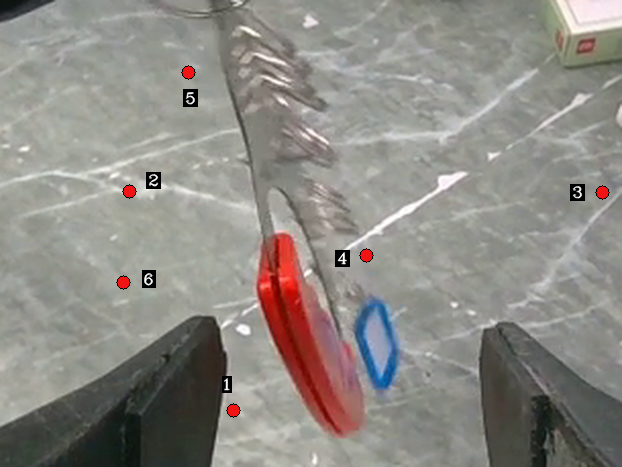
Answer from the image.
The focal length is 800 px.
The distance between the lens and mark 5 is 0.58 m.
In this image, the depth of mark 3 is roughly 0.50 m.
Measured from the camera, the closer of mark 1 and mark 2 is mark 1.
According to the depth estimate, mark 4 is 0.48 m from the camera.
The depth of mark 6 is 0.48 m.
